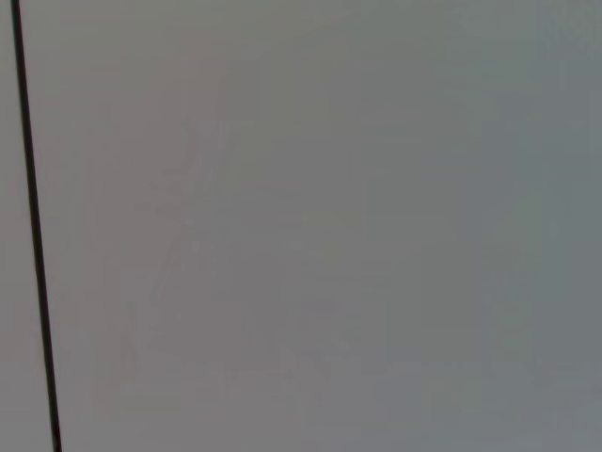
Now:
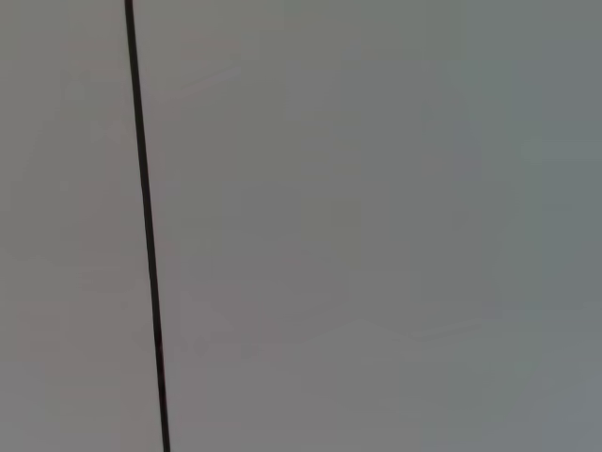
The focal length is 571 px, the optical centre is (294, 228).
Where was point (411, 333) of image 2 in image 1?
[330, 415]
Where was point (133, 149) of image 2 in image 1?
[25, 230]
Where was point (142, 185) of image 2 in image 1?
[36, 268]
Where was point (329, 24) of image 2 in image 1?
[235, 102]
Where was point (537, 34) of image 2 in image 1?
[442, 111]
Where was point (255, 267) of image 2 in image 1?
[162, 352]
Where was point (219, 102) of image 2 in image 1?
[120, 180]
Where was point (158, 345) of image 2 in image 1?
[56, 440]
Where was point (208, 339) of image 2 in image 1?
[111, 432]
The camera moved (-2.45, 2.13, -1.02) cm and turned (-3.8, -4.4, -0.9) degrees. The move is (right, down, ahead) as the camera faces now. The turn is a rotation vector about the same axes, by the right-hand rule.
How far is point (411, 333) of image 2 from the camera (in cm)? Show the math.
In image 1: (330, 415)
Lens distortion: small
Corrected for the turn = (330, 415) rotated by (3.8, 4.4, 0.9) degrees = (371, 376)
Shift in y = 376 − 333 = 43 px
Pixels from centre = 376 − 228 = 148 px
Depth = (focal length × move down − pixels from centre × move ahead) ÷ shift = (571 × 2.13 − 148 × (-1.02)) ÷ 43 = (1216.23 − (-150.96)) ÷ 43 = 1367.19 ÷ 43 = 31.8 cm
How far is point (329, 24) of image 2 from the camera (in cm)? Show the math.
In image 1: (235, 102)
Lens distortion: small
Corrected for the turn = (235, 102) rotated by (3.8, 4.4, 0.9) degrees = (281, 62)
Shift in x = 281 − 329 = -48 px
Pixels from centre = 281 − 294 = -13 px
Depth = (focal length × move right − pixels from centre × move ahead) ÷ shift = (571 × (-2.45) − (-13) × (-1.02)) ÷ (-48) = (-1398.95 − 13.26) ÷ (-48) = -1412.21 ÷ (-48) = 29.4 cm
